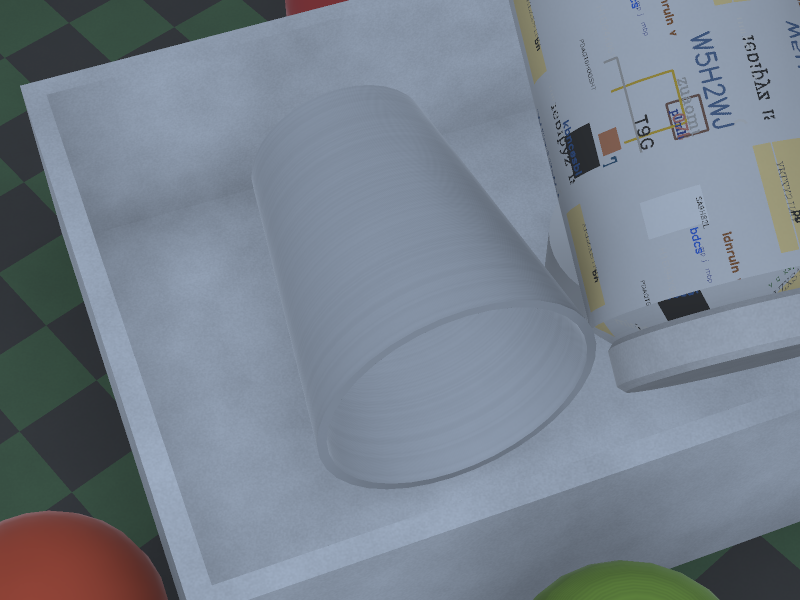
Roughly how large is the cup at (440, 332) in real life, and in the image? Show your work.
Real size ≈ 12.6 cm
Opposite edges: (379, 86), (474, 468)
Size in pixels = √((474 − 379)² + (468 − 86)²) = 394 px
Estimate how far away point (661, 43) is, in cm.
41.2
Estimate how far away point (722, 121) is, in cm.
40.7
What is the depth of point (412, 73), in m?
0.54
